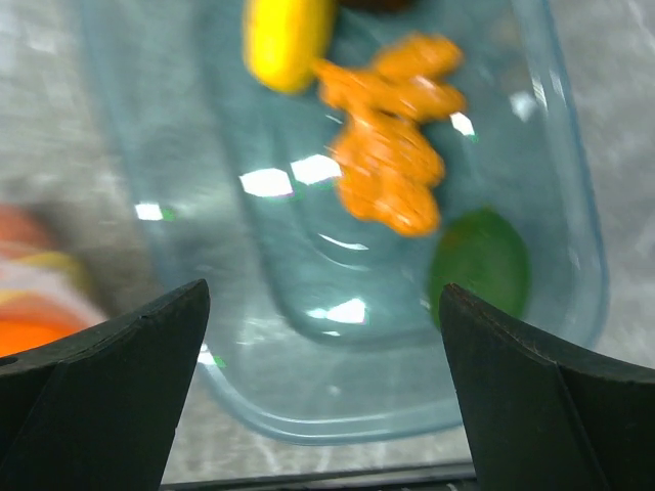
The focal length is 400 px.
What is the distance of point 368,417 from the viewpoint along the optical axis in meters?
0.329

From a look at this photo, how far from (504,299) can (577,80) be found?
152mm

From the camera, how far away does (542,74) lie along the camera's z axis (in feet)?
0.870

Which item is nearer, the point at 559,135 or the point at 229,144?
the point at 559,135

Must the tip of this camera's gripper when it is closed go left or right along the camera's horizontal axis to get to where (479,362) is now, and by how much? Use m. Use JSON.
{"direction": "right", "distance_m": 0.044}

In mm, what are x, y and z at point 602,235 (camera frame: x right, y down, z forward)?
(182, -5, 271)

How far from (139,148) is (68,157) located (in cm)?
7.5

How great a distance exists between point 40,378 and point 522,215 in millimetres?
282

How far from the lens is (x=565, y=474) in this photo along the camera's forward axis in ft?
0.230

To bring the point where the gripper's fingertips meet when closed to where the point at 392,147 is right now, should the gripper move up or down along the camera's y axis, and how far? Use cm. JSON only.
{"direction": "up", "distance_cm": 8.0}

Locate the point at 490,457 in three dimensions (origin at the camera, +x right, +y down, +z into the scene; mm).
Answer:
(39, 54, 100)

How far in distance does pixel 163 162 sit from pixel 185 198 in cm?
3.6

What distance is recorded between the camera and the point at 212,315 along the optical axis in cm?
34.6

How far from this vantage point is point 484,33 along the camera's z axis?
269 millimetres

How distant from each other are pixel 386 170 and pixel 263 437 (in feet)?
0.842

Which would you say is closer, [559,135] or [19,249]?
[559,135]

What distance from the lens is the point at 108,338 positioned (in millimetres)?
92

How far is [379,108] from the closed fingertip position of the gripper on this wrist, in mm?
157

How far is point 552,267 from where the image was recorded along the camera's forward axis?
28.1 cm

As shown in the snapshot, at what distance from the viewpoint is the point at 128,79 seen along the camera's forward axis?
330mm

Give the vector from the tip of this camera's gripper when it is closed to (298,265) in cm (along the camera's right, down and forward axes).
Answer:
(-2.4, -0.1, 17.3)

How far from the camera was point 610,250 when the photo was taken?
0.890ft

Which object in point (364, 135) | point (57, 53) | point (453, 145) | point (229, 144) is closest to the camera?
point (364, 135)

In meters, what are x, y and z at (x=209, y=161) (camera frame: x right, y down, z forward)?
(-0.102, -0.067, 0.325)

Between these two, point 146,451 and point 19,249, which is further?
point 19,249

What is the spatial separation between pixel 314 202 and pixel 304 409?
6.93 inches

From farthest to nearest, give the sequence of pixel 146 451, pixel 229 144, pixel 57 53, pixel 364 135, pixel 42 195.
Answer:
pixel 42 195
pixel 57 53
pixel 229 144
pixel 364 135
pixel 146 451
